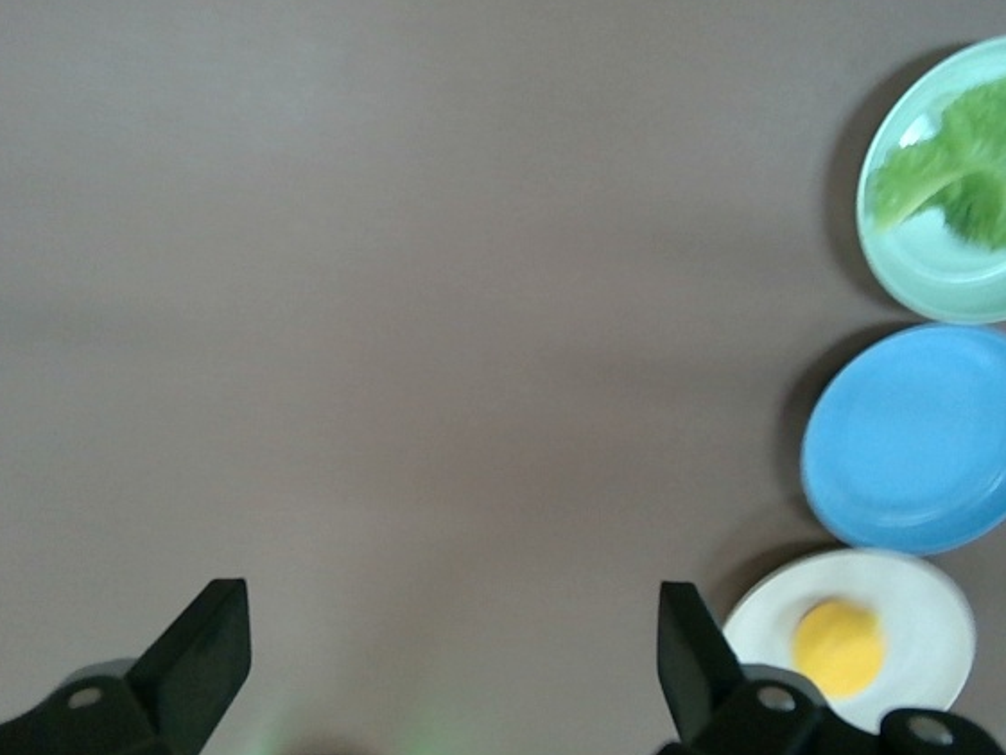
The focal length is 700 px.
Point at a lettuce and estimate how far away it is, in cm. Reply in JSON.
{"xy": [990, 169], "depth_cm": 49.1}
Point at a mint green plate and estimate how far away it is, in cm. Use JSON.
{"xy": [947, 278], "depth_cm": 52.8}
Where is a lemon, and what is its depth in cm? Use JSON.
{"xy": [840, 644], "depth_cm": 59.3}
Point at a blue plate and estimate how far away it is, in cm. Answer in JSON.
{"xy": [927, 443], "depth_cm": 57.2}
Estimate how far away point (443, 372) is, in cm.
56.0
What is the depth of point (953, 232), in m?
0.521
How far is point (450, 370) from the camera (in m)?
0.560
